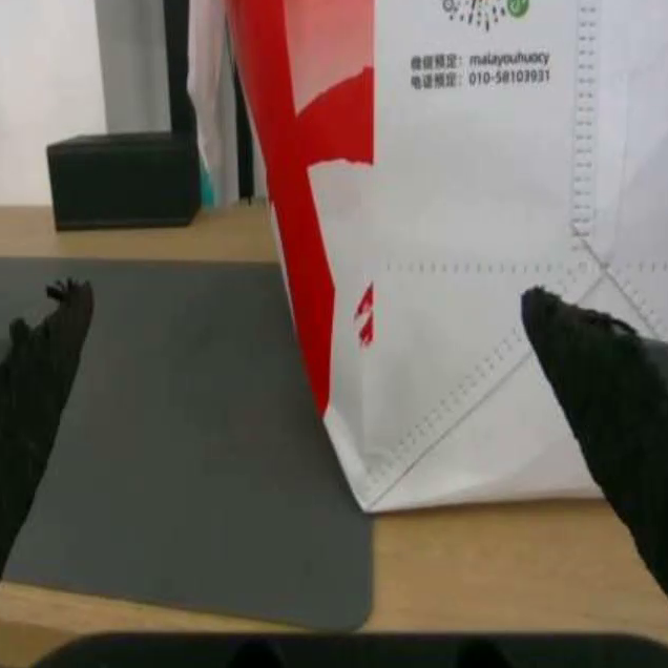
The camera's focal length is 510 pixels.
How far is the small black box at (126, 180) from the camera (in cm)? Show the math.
Actual size ≈ 21.1 cm
Edges: (50, 183), (198, 178)
Apparent size = √((198 − 50)² + (183 − 178)²) = 148 px
Distance from the camera = focal length × actual size / apparent size = 510 × 21.1 / 148 = 72.7 cm
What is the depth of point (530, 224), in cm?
22.1
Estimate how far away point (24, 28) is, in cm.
85.2
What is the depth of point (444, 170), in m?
0.22
